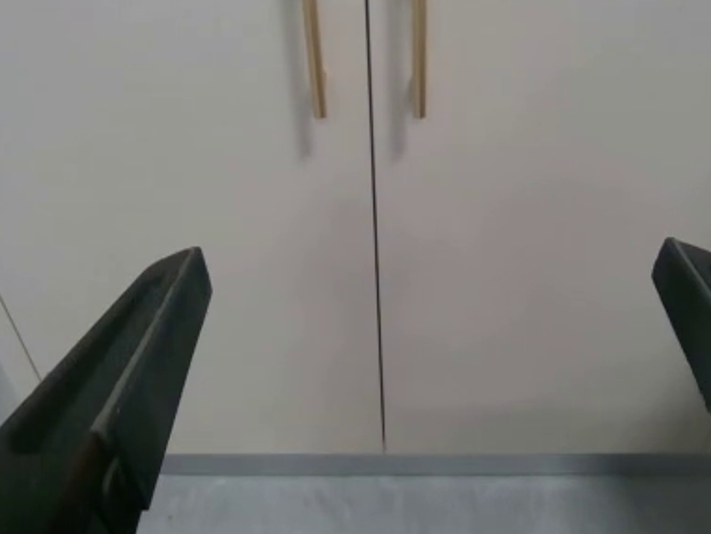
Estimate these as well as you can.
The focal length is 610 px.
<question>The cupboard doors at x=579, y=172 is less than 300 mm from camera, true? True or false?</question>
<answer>False.</answer>
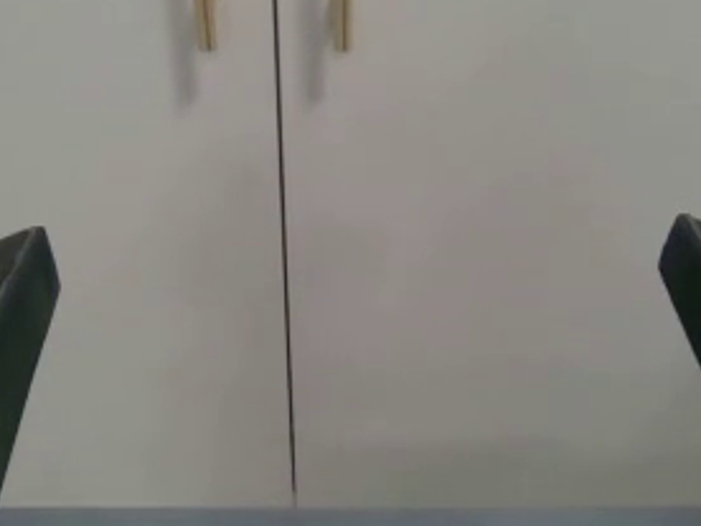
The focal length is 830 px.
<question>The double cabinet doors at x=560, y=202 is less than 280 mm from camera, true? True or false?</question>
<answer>False.</answer>
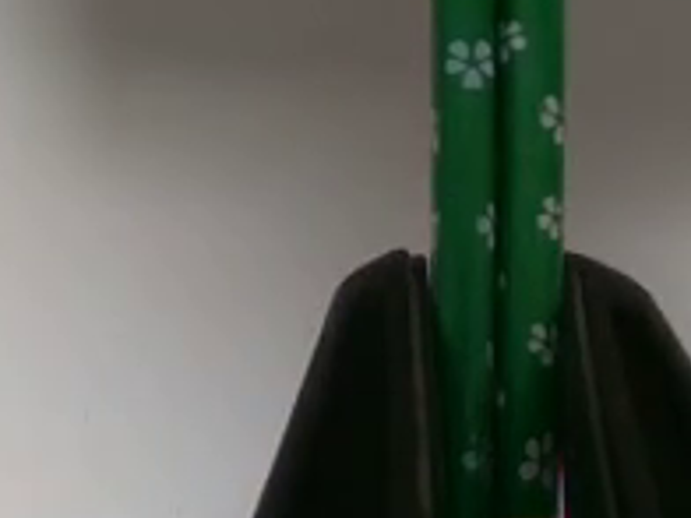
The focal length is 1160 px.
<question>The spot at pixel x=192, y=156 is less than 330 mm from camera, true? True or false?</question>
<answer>True.</answer>
